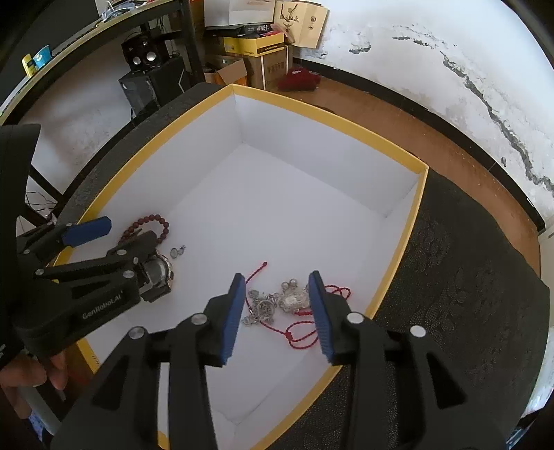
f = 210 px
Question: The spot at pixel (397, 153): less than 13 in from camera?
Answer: Yep.

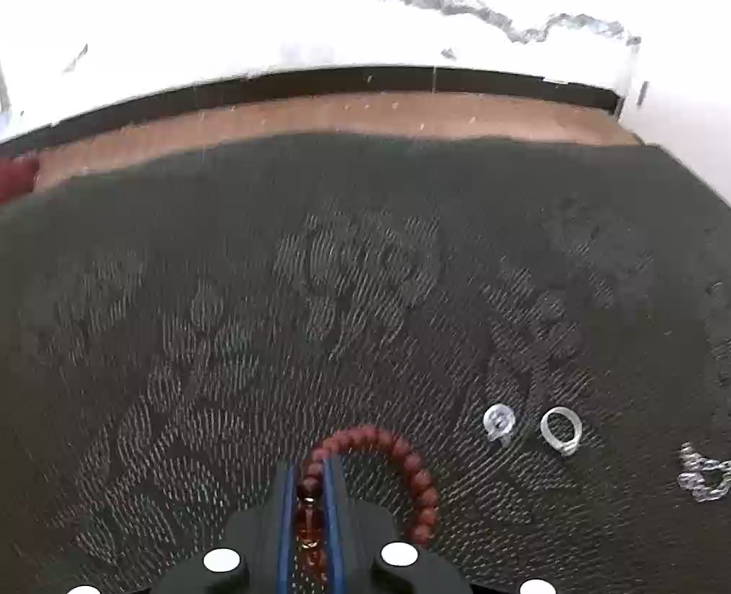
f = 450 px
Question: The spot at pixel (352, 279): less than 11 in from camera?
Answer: Yep.

